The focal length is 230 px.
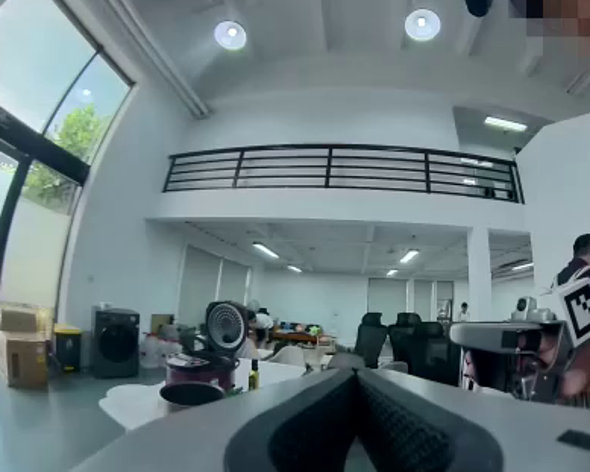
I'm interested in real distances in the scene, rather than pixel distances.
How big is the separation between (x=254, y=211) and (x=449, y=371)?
3265 millimetres

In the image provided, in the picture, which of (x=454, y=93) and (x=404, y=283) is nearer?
(x=454, y=93)

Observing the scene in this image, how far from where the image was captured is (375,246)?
15.482ft

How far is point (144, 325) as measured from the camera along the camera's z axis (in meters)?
3.97

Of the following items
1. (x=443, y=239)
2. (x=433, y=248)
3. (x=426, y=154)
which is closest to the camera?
(x=426, y=154)

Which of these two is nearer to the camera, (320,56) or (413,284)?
(320,56)

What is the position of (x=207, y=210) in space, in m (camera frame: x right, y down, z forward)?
(-1.409, -0.417, 3.712)

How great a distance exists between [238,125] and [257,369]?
4506mm

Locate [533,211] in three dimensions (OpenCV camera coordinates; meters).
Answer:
(3.344, -0.446, 2.198)

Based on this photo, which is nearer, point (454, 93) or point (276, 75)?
point (454, 93)

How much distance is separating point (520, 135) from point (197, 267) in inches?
353.21

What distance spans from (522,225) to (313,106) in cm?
413.7

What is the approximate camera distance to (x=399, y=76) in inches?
142.20

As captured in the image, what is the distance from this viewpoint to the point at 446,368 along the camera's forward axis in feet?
5.93

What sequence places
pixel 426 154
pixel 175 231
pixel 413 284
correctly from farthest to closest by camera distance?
pixel 413 284, pixel 175 231, pixel 426 154

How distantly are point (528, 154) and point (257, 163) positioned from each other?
4.43 m

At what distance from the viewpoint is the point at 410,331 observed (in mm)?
2220

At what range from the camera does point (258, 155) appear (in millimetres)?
4033

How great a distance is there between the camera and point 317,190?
330.1cm

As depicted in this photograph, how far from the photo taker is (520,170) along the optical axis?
2.50m

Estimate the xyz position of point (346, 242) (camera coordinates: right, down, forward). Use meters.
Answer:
(1.072, 0.120, 4.727)

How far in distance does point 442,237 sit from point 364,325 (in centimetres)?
246.7

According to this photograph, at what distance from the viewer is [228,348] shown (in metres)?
1.18
